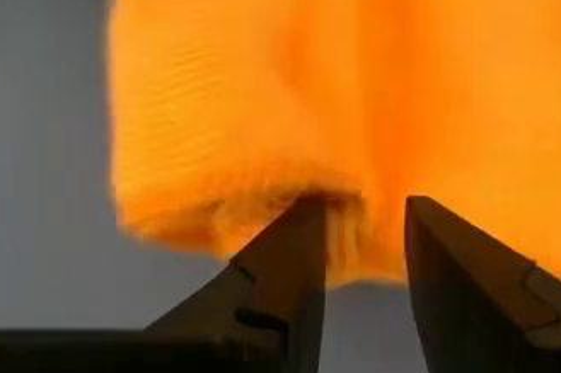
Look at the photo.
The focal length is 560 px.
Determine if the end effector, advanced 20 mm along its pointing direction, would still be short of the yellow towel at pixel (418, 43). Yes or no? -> yes
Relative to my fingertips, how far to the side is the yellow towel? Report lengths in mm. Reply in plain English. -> That's 18 mm right.
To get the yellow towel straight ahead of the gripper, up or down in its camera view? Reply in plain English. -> The answer is up.
